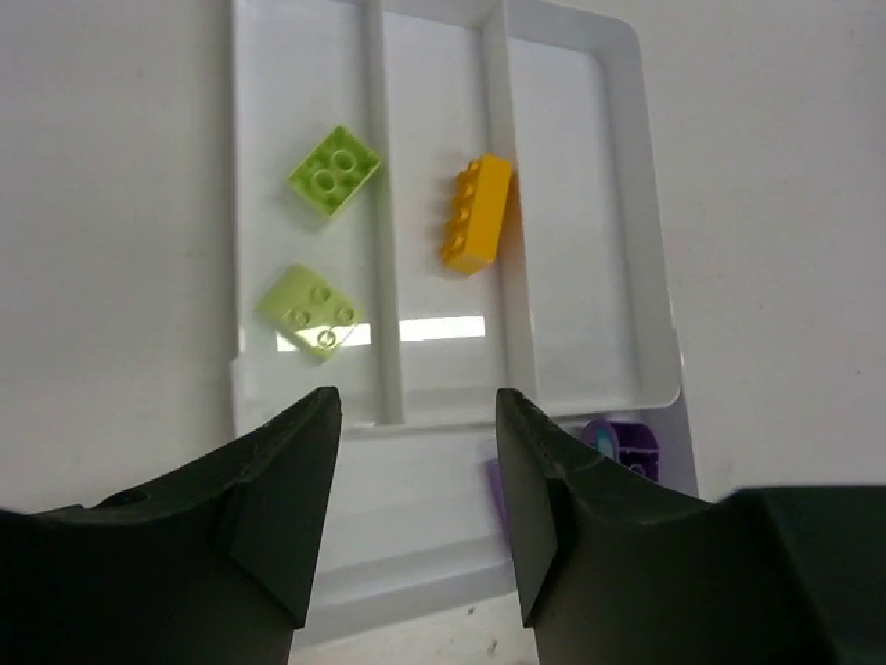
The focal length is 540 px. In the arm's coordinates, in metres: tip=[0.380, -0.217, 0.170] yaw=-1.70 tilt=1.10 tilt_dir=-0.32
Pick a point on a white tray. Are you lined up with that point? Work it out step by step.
White tray: pixel (440, 82)
Going straight down, the gripper lands at: (330, 418)
Gap right in the picture: about 0.062 m
Gap up in the picture: about 0.215 m
Picture right, in the arm's axes = (cos(yaw), sin(yaw)) = (cos(-1.70), sin(-1.70)) = (-0.129, -0.992)
Picture up, in the arm's axes = (-sin(yaw), cos(yaw)) = (0.992, -0.129)
Move = gap right * picture right + gap up * picture up = 0.062 * (-0.129, -0.992) + 0.215 * (0.992, -0.129) = (0.205, -0.089) m
Target = tip + move = (0.380, -0.217) + (0.205, -0.089) = (0.585, -0.306) m
Distance to move = sqrt(0.205^2 + (-0.089)^2) = 0.223 m
Lined up (within 0.02 m)? 0.223 >= 0.02, so no
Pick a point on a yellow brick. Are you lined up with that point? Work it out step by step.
Yellow brick: pixel (468, 250)
Going straight down, the gripper lands at: (330, 418)
Gap right in the picture: about 0.068 m
Gap up in the picture: about 0.092 m
Picture right, in the arm's axes = (cos(yaw), sin(yaw)) = (cos(-1.70), sin(-1.70)) = (-0.129, -0.992)
Picture up, in the arm's axes = (-sin(yaw), cos(yaw)) = (0.992, -0.129)
Move = gap right * picture right + gap up * picture up = 0.068 * (-0.129, -0.992) + 0.092 * (0.992, -0.129) = (0.082, -0.079) m
Target = tip + move = (0.380, -0.217) + (0.082, -0.079) = (0.462, -0.296) m
Distance to move = sqrt(0.082^2 + (-0.079)^2) = 0.114 m
Lined up (within 0.02 m)? 0.114 >= 0.02, so no
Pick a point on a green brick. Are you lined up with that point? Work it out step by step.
Green brick: pixel (339, 165)
Going straight down, the gripper lands at: (330, 418)
Gap right in the picture: about -0.003 m
Gap up in the picture: about 0.139 m
Picture right, in the arm's axes = (cos(yaw), sin(yaw)) = (cos(-1.70), sin(-1.70)) = (-0.129, -0.992)
Picture up, in the arm's axes = (-sin(yaw), cos(yaw)) = (0.992, -0.129)
Move = gap right * picture right + gap up * picture up = -0.003 * (-0.129, -0.992) + 0.139 * (0.992, -0.129) = (0.138, -0.015) m
Target = tip + move = (0.380, -0.217) + (0.138, -0.015) = (0.518, -0.232) m
Distance to move = sqrt(0.138^2 + (-0.015)^2) = 0.139 m
Lined up (within 0.02 m)? 0.139 >= 0.02, so no
